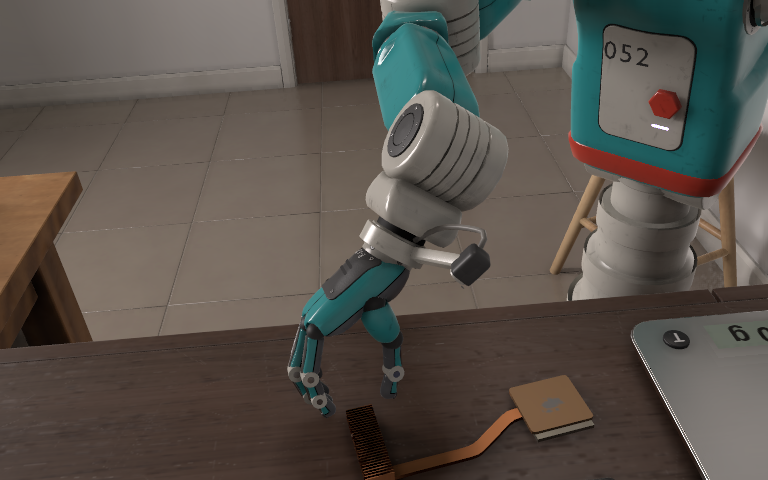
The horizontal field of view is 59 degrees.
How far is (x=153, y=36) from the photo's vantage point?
9.351ft

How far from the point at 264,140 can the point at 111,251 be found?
779mm

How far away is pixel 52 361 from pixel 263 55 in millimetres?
2572

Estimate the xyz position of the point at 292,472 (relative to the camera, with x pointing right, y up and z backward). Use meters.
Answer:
(-0.058, -0.147, -0.432)

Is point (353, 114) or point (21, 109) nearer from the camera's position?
point (353, 114)

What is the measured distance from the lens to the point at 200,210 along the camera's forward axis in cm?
219.4

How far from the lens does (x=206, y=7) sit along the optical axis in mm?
2798

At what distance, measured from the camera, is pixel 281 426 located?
0.463 m

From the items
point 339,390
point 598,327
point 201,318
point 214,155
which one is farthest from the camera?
point 214,155

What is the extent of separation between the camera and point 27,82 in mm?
2924

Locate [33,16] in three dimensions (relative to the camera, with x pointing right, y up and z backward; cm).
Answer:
(-142.4, 90.8, -277.1)

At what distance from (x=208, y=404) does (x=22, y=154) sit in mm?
2493

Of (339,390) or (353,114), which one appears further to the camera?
(353,114)

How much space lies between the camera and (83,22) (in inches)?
110.17

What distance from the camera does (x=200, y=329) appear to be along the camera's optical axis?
1.722 metres

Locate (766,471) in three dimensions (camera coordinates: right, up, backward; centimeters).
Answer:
(22.1, -13.4, -39.5)

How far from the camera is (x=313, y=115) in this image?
274.9 cm

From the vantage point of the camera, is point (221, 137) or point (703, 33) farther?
point (221, 137)

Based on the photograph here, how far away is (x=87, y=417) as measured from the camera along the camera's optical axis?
1.571ft

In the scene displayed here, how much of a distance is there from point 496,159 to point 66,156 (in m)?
2.510

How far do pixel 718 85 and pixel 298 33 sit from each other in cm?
246.8

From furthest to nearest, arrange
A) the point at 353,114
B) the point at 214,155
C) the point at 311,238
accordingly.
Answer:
the point at 353,114 → the point at 214,155 → the point at 311,238

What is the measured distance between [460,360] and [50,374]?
30.9 cm
